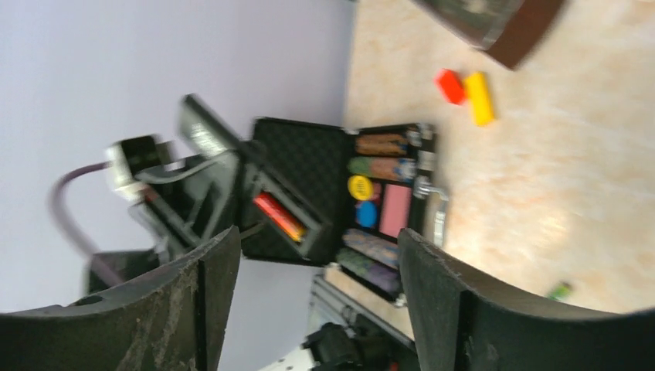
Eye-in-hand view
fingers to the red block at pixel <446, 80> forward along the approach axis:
36.2 cm
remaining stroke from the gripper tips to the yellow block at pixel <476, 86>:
32.6 cm
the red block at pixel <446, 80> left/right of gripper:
right
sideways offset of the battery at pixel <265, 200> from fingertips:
left: 3.9 cm
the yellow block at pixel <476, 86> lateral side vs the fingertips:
right
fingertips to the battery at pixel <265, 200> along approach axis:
6.1 cm
